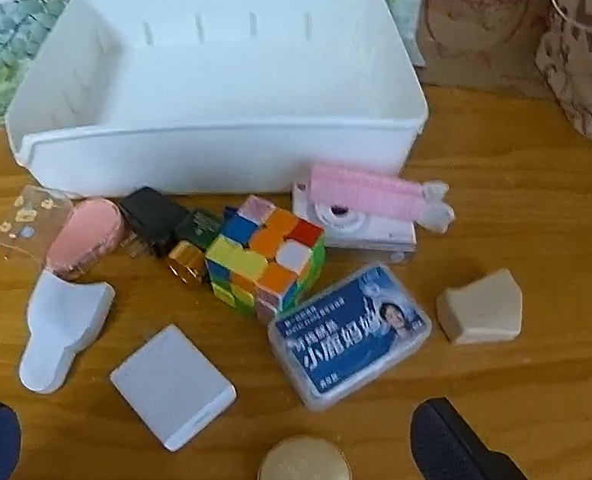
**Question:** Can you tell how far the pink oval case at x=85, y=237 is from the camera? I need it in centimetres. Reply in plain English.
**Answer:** It's about 33.1 centimetres away.

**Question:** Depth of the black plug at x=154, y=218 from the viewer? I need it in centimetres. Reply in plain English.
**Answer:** 33.0 centimetres from the camera.

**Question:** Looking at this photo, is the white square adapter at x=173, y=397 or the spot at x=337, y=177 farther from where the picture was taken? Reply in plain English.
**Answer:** The spot at x=337, y=177 lies farther out.

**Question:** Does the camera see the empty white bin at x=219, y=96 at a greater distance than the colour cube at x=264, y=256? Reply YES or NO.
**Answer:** YES

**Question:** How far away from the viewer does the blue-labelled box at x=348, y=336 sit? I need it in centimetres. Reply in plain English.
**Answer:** The camera is 27.5 centimetres from the blue-labelled box at x=348, y=336.

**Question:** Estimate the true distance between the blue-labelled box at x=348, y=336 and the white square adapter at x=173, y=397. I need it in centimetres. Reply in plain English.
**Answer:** Roughly 10.9 centimetres.

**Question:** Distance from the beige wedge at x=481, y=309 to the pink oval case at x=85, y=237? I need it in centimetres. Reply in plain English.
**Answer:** The distance is about 29.0 centimetres.

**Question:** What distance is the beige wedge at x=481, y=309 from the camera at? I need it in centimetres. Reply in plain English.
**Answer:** That's 29.7 centimetres.

